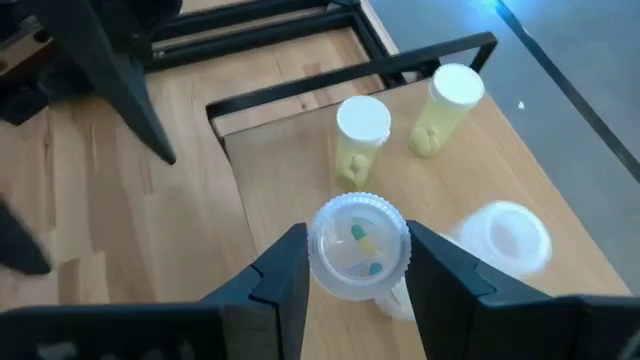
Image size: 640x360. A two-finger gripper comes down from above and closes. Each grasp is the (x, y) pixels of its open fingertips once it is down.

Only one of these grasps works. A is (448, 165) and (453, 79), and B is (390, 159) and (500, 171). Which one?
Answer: A

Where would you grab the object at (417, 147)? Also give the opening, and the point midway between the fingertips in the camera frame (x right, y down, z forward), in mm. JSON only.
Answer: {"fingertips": [[402, 97], [475, 137]], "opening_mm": 49, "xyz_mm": [66, -38, 194]}

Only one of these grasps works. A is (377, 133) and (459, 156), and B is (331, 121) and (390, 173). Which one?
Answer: B

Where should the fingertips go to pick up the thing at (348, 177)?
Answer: [[315, 137], [398, 159]]

